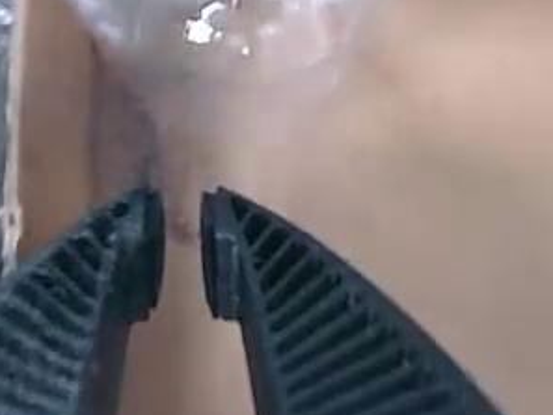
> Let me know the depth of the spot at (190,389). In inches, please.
around 6.5 in
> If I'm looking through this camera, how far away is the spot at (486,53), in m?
around 0.169 m
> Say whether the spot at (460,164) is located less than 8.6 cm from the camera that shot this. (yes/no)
no
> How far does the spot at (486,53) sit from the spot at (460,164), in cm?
around 2.3 cm
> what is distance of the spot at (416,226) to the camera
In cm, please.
around 16.9 cm
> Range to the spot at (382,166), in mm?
around 169 mm
